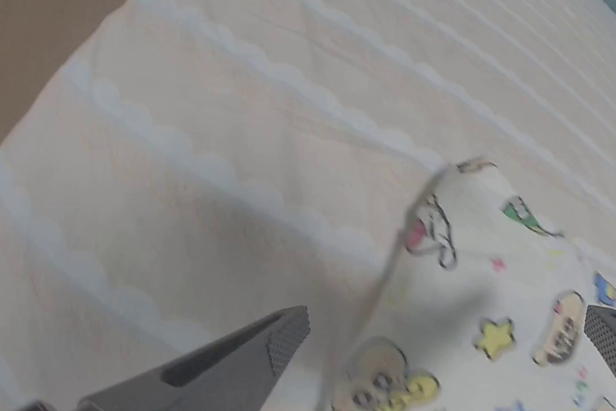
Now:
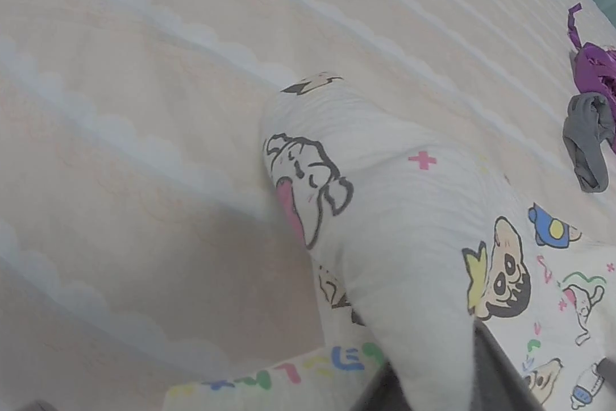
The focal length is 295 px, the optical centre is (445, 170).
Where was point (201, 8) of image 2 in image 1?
[389, 111]
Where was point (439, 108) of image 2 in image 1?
[564, 192]
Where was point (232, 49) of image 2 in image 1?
[427, 156]
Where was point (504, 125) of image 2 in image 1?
[601, 198]
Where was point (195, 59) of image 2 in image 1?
[403, 168]
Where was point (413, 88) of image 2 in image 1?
[547, 177]
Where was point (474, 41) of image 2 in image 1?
[573, 119]
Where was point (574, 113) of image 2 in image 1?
out of view
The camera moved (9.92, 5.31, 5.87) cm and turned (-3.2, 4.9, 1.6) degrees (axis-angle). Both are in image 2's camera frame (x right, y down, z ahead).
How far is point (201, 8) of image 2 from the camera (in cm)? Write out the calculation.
Match in image 1: (389, 111)
Lens distortion: too large to triangulate
Depth by eye ≈ 14.1 cm
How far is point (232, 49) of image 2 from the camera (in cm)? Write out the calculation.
Match in image 1: (427, 156)
Lens distortion: too large to triangulate
Depth by eye ≈ 14.8 cm
